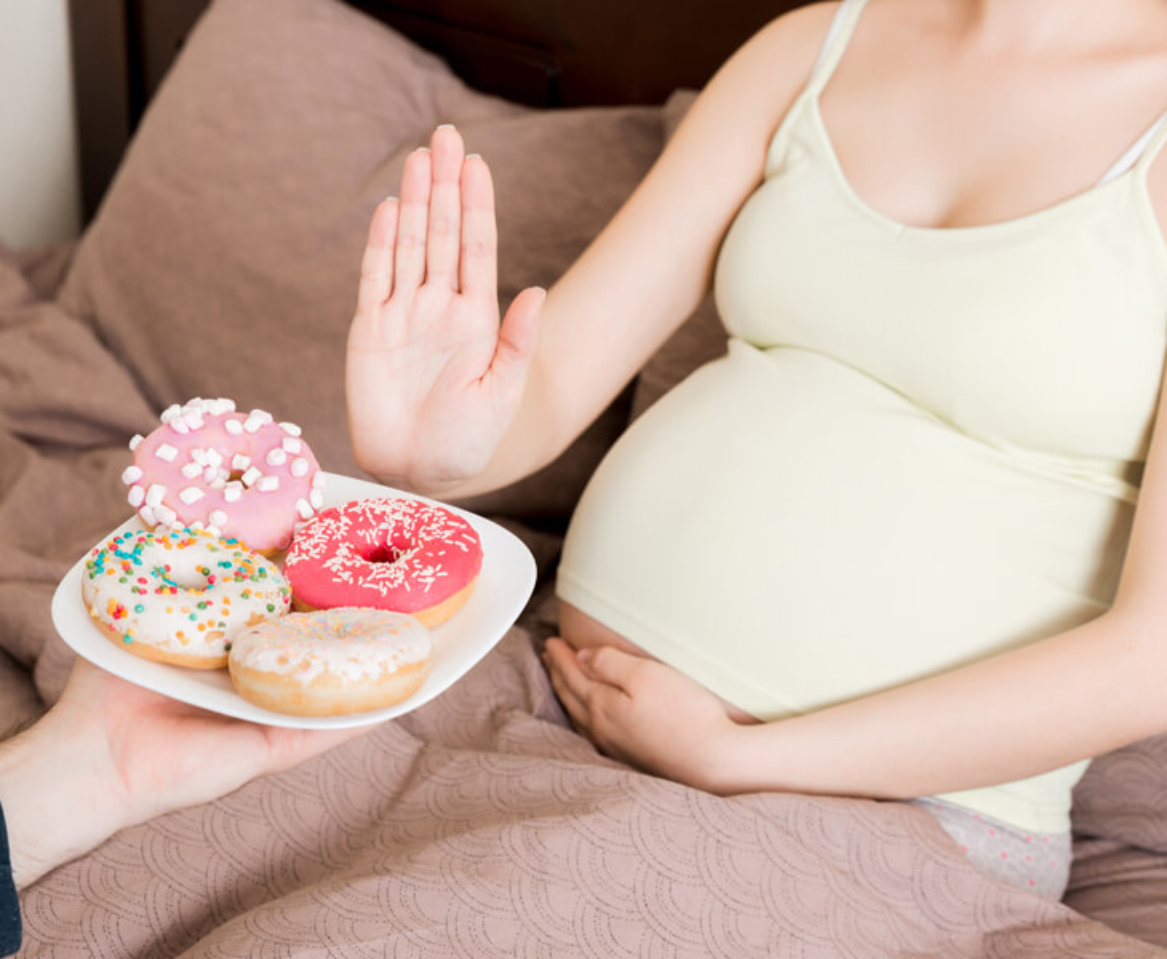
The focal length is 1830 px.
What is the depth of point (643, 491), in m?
0.95
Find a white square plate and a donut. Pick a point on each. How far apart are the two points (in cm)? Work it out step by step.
White square plate: at (446, 636), depth ~ 79.1 cm
Donut: at (179, 593), depth ~ 77.2 cm
Gap across the image ~ 11.3 cm
Depth gap = 79.1 - 77.2 = 1.9 cm
Distance = sqrt(gap across the image**2 + depth gap**2) = sqrt(11.3**2 + 1.9**2) = 11.5 cm
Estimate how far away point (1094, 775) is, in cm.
95.9
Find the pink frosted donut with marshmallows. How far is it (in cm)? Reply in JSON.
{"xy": [226, 473], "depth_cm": 83.7}
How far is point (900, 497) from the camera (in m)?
0.89
